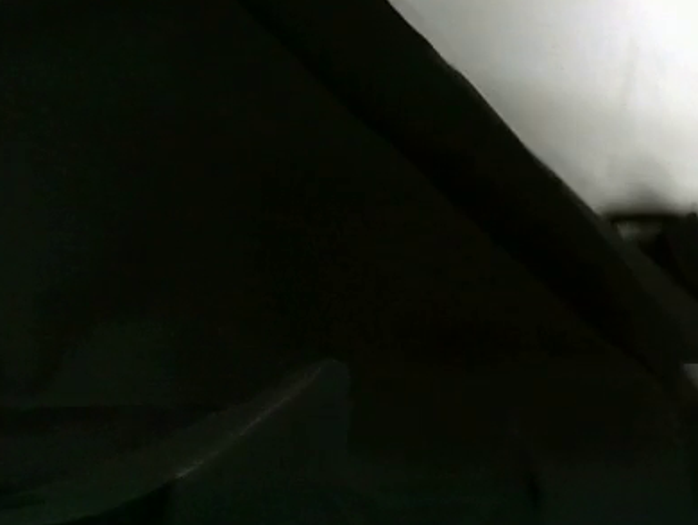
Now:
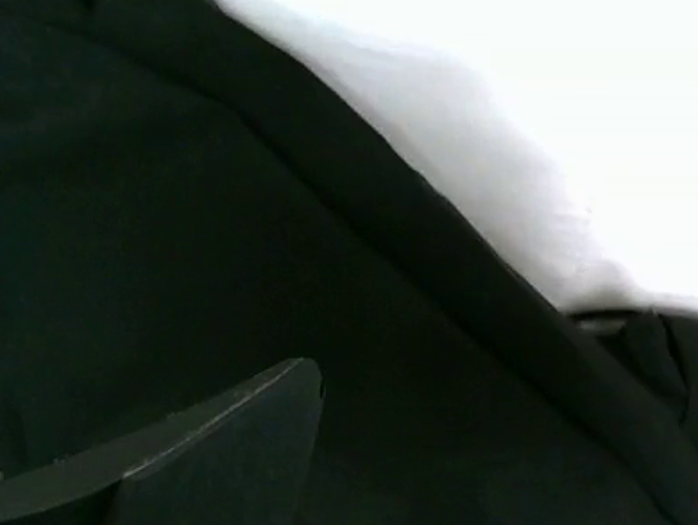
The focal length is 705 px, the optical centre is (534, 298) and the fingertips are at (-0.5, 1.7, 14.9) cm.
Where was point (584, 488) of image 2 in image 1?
[616, 412]
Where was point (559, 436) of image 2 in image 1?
[588, 354]
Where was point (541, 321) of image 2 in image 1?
[579, 229]
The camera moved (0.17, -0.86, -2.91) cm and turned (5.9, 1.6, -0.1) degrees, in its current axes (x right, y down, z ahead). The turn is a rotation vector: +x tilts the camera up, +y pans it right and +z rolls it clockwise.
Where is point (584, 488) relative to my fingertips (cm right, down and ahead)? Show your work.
In image 1: (616, 412)
Lens distortion: small
With the camera's turn undone = (616, 412) rotated by (-5.9, -1.6, 0.1) degrees = (597, 488)
Shift in x = 597 − 584 = 13 px
Pixels from centre = 597 − 534 = 63 px
Depth = (focal length × move right − pixels from centre × move ahead) ÷ shift = (705 × 0.17 − 63 × (-2.91)) ÷ 13 = (119.85 − (-183.33)) ÷ 13 = 303.18 ÷ 13 = 23.3 cm
Right of the camera = (x − centre x) × depth ÷ focal length = (584 − 534) × 23.3 ÷ 705 = 1.7 cm
Down from the camera = (y − centre y) × depth ÷ focal length = (488 − 298) × 23.3 ÷ 705 = 6.3 cm
Offset = (right, down, depth) − fingertips = (1.7, 6.3, 23.3) − (-0.5, 1.7, 14.9) = (2.2, 4.6, 8.4) cm
Between the fingers? no
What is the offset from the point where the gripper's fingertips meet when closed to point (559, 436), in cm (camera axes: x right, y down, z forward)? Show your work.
In image 1: (588, 354)
Lens distortion: small
With the camera's turn undone = (588, 354) rotated by (-5.9, -1.6, 0.1) degrees = (569, 428)
Shift in x = 569 − 559 = 10 px
Pixels from centre = 569 − 534 = 35 px
Depth = (focal length × move right − pixels from centre × move ahead) ÷ shift = (705 × 0.17 − 35 × (-2.91)) ÷ 10 = (119.85 − (-101.85)) ÷ 10 = 221.7 ÷ 10 = 22.2 cm
Right of the camera = (x − centre x) × depth ÷ focal length = (559 − 534) × 22.2 ÷ 705 = 0.8 cm
Down from the camera = (y − centre y) × depth ÷ focal length = (436 − 298) × 22.2 ÷ 705 = 4.3 cm
Offset = (right, down, depth) − fingertips = (0.8, 4.3, 22.2) − (-0.5, 1.7, 14.9) = (1.3, 2.6, 7.3) cm
Between the fingers? no
